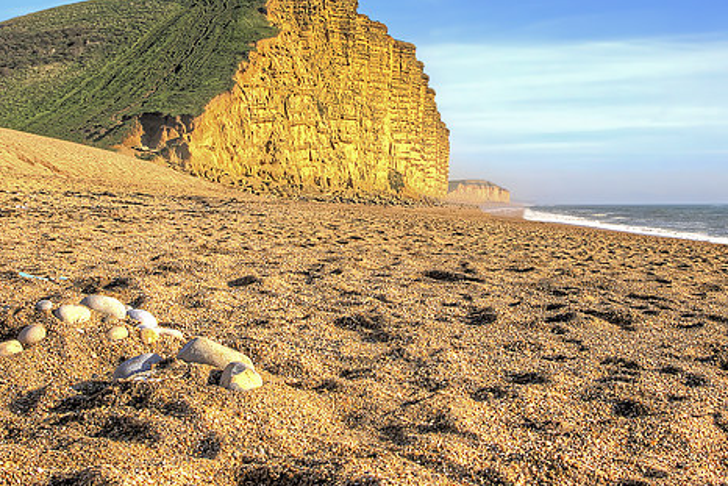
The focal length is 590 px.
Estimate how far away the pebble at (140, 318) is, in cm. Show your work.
Edge pixels: (127, 311), (158, 325)
True span ≈ 28.1 cm
Span in the image = √((158 − 127)² + (325 − 311)²) = 34 px
Distance = focal length × true span / span in the image = 590 × 28.1 / 34 = 487.6 cm
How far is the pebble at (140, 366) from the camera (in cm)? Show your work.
Edge pixels: (113, 373), (161, 357)
True span ≈ 35.0 cm
Span in the image = √((161 − 113)² + (373 − 357)²) = 51 px
Distance = focal length × true span / span in the image = 590 × 35.0 / 51 = 404.9 cm
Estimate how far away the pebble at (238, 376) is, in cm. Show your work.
Edge pixels: (220, 375), (262, 383)
True span ≈ 28.1 cm
Span in the image = √((262 − 220)² + (383 − 375)²) = 43 px
Distance = focal length × true span / span in the image = 590 × 28.1 / 43 = 385.6 cm
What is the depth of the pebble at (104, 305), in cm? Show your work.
Edge pixels: (82, 299), (126, 313)
True span ≈ 38.5 cm
Span in the image = √((126 − 82)² + (313 − 299)²) = 46 px
Distance = focal length × true span / span in the image = 590 × 38.5 / 46 = 493.8 cm
